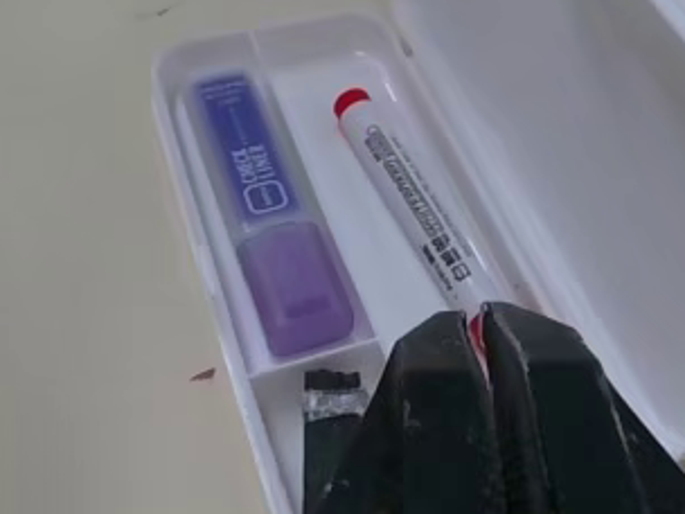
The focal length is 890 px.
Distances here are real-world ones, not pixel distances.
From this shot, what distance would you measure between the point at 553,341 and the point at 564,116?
0.18 meters

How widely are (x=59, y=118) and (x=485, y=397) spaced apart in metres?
0.27

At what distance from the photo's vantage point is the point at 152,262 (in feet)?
0.92

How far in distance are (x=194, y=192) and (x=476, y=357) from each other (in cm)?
22.5

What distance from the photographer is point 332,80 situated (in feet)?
1.08

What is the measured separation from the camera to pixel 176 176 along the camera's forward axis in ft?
0.99

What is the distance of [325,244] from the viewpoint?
279mm

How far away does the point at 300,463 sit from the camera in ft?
0.79

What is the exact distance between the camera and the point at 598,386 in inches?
2.93

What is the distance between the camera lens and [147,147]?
31.1 cm

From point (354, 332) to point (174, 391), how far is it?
0.05m

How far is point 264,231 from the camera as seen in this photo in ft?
0.92

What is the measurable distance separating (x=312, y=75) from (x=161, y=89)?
0.06 metres

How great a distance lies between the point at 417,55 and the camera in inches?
13.26

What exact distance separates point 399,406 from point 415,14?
11.10 inches

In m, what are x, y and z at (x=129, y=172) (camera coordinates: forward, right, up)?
(0.304, -0.072, 0.029)

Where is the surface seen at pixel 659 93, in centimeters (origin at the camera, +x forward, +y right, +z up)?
(20.5, 7.5, 3.9)

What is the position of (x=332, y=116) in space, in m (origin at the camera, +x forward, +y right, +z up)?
(0.319, -0.003, 0.050)
